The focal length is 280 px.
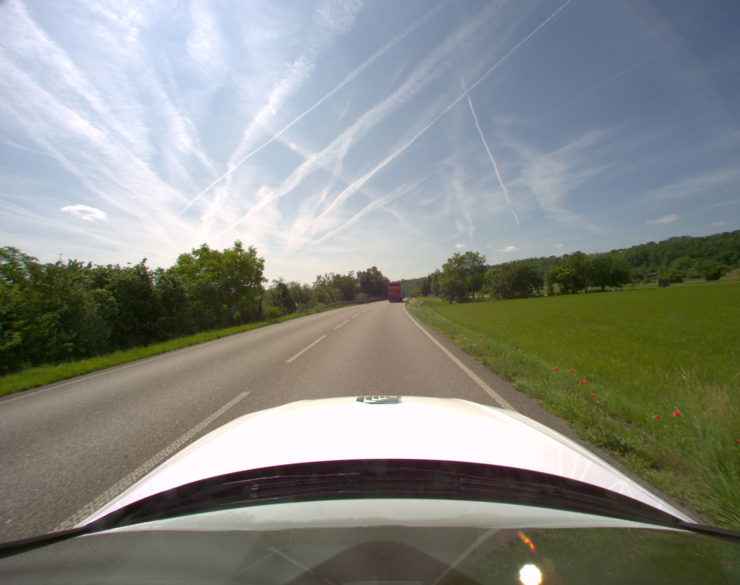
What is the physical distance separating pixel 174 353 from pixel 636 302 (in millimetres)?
39728

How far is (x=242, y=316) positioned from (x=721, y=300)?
130ft

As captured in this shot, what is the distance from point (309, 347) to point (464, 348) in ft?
13.9

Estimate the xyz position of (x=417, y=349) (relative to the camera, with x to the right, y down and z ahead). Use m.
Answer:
(1.13, 1.52, 7.33)

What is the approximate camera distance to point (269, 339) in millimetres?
9727

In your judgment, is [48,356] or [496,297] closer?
[48,356]

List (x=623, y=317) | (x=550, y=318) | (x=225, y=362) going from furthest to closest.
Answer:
(x=550, y=318) → (x=623, y=317) → (x=225, y=362)

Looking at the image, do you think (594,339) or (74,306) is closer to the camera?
(74,306)

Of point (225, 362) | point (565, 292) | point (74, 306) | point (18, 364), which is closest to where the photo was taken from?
point (225, 362)

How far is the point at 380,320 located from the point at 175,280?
34.3 ft

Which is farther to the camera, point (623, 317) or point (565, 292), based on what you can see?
point (565, 292)

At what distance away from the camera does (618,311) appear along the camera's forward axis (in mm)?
21653

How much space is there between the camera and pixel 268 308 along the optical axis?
22.6 meters

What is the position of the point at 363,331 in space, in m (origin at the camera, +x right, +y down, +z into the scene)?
(-0.47, 1.60, 10.93)

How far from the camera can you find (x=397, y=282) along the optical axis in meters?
54.2

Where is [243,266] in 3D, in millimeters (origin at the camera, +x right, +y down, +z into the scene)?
(-8510, -1550, 17862)

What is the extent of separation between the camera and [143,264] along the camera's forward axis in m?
12.0

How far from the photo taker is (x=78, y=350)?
8327 millimetres

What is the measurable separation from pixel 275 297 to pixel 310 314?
14.9ft

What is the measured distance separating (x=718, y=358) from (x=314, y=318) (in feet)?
58.0

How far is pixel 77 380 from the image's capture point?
5.38m

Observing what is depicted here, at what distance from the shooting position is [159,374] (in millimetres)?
5514

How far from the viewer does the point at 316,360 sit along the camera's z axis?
6.52 metres
